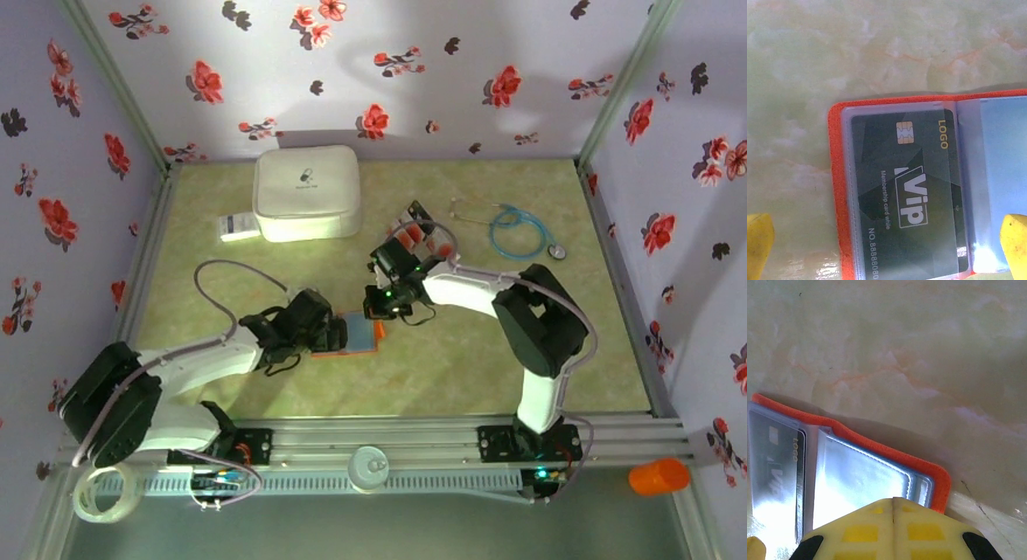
**Question:** Depth to the flat orange-red card holder seen at (835, 192), please. (in cm)
**Answer:** approx. 11.7 cm

**Question:** What's the spatial distance between the pale green table seen at (784, 87) and the flat orange-red card holder seen at (835, 192) (cm)?
**Answer:** approx. 6.0 cm

**Question:** Check whether the pale green table seen at (784, 87) lies at a greater depth than the spot at (963, 10).
**Answer:** no

**Question:** Which is further into the scene, the spot at (1018, 26) or the spot at (941, 246)?
**Answer:** the spot at (1018, 26)

**Question:** For this image, determine the depth of the spot at (892, 12). (in cm)
**Answer:** approx. 13.1 cm

**Question:** depth from camera for the spot at (931, 235)
(in cm)
**Answer:** approx. 11.8 cm

